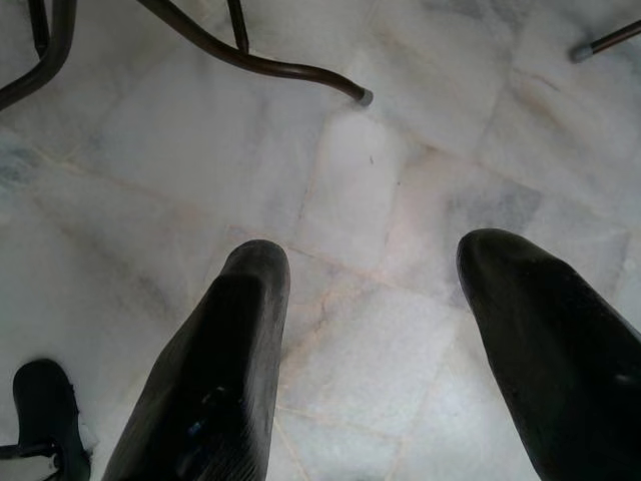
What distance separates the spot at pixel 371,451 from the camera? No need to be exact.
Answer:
About 64 cm from the camera.
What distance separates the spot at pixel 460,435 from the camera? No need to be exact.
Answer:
About 66 cm from the camera.
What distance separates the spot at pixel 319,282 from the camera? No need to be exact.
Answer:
About 66 cm from the camera.
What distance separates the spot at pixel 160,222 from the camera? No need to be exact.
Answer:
About 64 cm from the camera.
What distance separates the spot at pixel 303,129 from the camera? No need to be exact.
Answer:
About 69 cm from the camera.
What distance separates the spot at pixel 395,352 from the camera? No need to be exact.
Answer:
About 66 cm from the camera.
